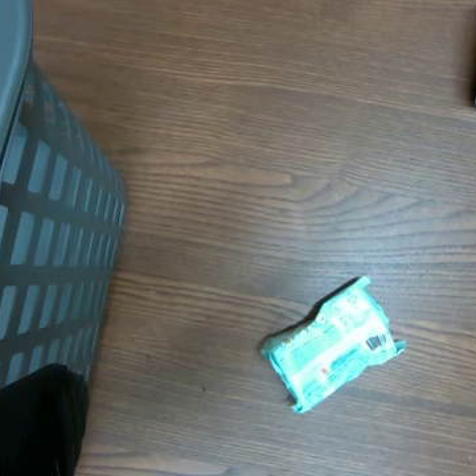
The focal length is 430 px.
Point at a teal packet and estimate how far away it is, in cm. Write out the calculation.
Position in the image: (319, 355)
Edges: (281, 377), (383, 313)
Span in pixels = sqrt((383 - 281)**2 + (377 - 313)**2) = 120 px
Real span ~ 10.9 cm
Distance from the camera = focal length * real span / span in pixels = 430 * 10.9 / 120 = 39.1 cm
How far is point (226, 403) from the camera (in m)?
0.405
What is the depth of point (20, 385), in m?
0.079
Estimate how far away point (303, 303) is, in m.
0.416
